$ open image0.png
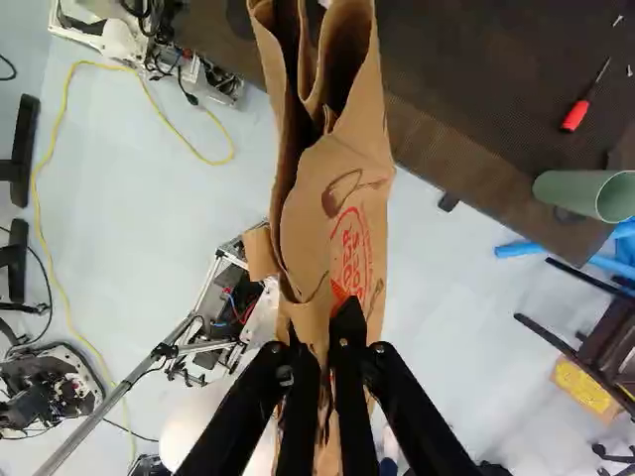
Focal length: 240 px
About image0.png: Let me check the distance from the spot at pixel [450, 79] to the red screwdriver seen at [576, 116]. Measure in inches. 10.7 in.
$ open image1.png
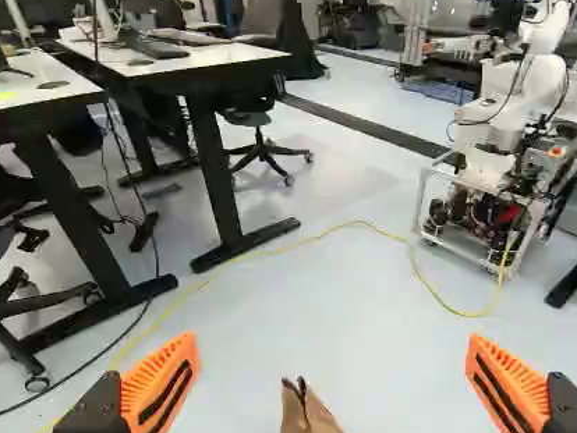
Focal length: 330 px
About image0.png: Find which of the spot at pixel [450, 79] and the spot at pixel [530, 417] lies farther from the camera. The spot at pixel [530, 417].
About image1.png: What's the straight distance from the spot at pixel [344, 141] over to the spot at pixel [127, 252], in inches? 71.4 in.
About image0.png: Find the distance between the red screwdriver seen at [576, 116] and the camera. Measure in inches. 18.5 in.
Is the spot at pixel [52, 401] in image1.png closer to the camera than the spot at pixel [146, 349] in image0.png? Yes.
